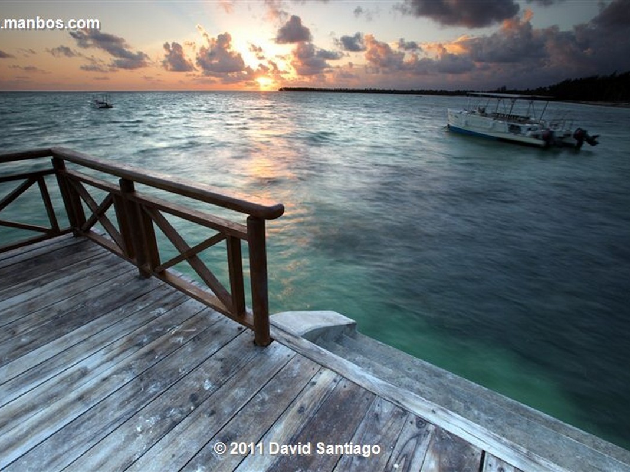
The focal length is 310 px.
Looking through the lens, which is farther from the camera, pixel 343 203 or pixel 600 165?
pixel 600 165

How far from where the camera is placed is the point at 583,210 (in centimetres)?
1477

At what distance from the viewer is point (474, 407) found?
326 cm

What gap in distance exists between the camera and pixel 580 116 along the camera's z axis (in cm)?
7228

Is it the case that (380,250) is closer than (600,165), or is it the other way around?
(380,250)

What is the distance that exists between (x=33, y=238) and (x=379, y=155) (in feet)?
80.8

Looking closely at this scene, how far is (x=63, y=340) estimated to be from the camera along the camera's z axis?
101 inches

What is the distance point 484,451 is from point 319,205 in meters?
11.9

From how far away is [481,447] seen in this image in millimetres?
1968

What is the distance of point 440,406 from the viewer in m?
2.21

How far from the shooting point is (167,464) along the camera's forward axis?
1.77m

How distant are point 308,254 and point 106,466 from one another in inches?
291

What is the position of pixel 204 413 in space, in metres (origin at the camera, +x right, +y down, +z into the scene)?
(-0.74, 1.19, 2.06)

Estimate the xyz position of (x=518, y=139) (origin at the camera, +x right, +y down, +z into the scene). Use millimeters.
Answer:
(18489, -8761, 29562)

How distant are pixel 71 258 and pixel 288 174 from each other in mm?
15750

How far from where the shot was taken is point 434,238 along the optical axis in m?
10.6

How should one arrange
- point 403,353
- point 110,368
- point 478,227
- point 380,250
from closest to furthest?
point 110,368 < point 403,353 < point 380,250 < point 478,227

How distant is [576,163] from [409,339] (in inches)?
1090

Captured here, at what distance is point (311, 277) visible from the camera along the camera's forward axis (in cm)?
790

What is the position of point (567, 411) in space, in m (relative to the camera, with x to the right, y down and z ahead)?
(3.49, 2.44, 4.54)

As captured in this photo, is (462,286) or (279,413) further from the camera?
(462,286)

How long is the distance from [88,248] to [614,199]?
2260cm

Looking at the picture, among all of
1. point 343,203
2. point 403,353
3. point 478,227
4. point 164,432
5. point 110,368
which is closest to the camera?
point 164,432
